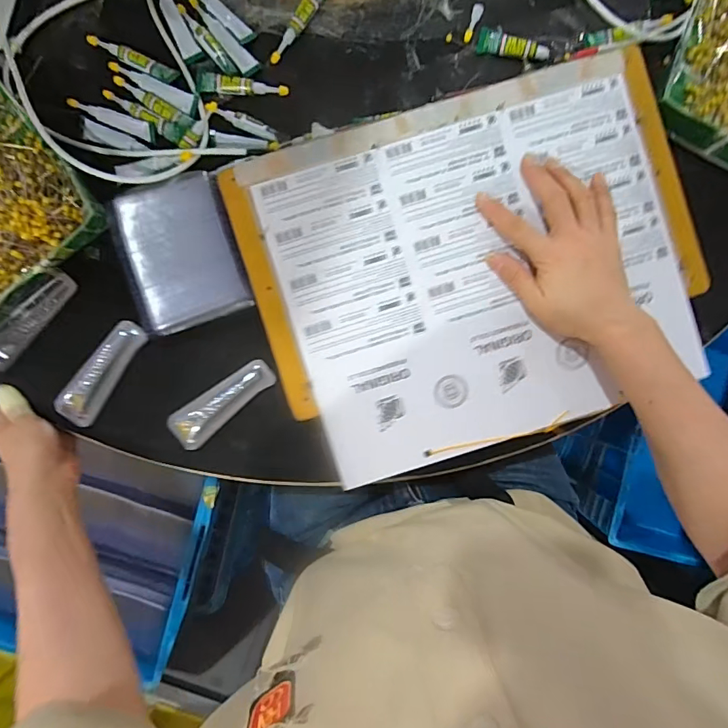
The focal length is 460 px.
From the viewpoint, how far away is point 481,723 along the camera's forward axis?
0.582 feet

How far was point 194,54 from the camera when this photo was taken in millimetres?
430

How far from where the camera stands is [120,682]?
0.339m

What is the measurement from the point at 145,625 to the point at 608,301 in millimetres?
668

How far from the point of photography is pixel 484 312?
0.398m

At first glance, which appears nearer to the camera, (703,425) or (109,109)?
(703,425)

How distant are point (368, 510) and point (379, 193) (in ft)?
1.006

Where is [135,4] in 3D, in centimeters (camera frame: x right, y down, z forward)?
(-21.4, -33.8, 43.3)

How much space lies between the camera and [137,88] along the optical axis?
1.404 feet

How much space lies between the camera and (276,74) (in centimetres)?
43.1

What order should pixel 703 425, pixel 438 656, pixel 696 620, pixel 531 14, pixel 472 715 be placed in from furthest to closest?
pixel 531 14, pixel 703 425, pixel 696 620, pixel 438 656, pixel 472 715

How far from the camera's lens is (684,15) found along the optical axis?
43.5cm

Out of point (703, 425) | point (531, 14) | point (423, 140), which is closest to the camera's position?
point (703, 425)

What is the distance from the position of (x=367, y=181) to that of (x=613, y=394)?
0.284 m

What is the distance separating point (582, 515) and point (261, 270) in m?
0.623

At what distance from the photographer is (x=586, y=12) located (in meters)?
0.436

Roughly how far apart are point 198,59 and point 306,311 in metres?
0.264

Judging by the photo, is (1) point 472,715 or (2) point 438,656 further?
(2) point 438,656

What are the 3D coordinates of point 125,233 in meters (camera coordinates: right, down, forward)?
(-0.208, -0.114, 0.404)

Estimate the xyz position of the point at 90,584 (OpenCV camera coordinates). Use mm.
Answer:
(-215, 173, 364)

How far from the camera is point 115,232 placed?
1.341ft

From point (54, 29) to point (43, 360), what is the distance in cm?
30.9

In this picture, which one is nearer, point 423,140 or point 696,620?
point 696,620
